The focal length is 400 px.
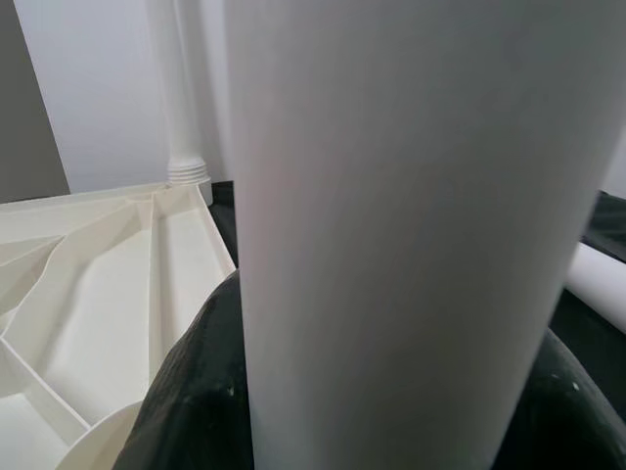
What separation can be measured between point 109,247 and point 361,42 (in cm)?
41.1

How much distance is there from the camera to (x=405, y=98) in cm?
4.4

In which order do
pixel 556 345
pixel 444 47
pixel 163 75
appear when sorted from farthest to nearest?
1. pixel 163 75
2. pixel 556 345
3. pixel 444 47

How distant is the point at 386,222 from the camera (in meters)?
0.049

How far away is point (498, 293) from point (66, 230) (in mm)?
385

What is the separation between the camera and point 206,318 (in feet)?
0.223

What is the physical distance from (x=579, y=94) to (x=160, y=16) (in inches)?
20.84

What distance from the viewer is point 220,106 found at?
504 mm

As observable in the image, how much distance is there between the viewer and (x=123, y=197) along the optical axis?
16.48 inches

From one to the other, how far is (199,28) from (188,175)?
180 mm

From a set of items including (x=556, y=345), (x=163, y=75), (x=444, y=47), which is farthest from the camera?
(x=163, y=75)

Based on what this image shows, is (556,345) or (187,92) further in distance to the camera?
(187,92)

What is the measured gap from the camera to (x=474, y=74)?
0.142 feet

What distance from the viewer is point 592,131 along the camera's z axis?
4.8 centimetres

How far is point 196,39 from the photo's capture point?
0.484 meters

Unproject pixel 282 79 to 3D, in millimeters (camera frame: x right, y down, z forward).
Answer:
(-4, -18, 47)

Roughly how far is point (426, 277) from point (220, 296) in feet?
0.127

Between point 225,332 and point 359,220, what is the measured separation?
0.030 meters

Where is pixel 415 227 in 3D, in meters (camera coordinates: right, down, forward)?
(0.013, 0.000, 0.049)

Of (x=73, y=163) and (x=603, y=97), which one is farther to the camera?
(x=73, y=163)

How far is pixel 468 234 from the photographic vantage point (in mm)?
50

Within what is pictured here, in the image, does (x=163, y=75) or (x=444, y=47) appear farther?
(x=163, y=75)

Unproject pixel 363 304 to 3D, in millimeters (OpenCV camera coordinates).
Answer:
(7, 10, 54)
